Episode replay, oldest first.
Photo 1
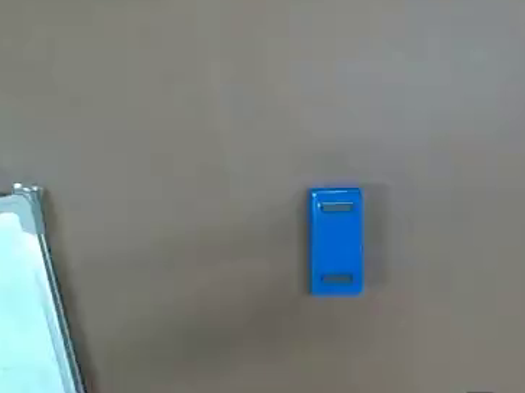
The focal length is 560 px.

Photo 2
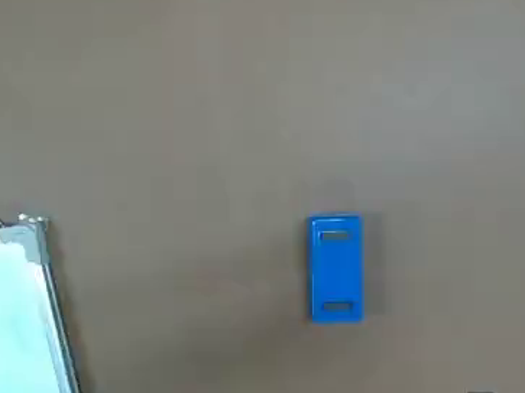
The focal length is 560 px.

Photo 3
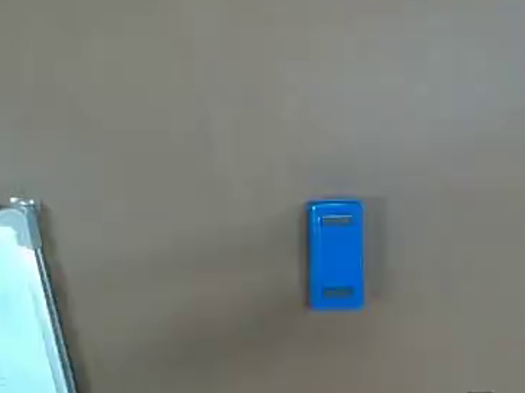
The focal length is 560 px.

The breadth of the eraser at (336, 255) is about 5.5 cm.
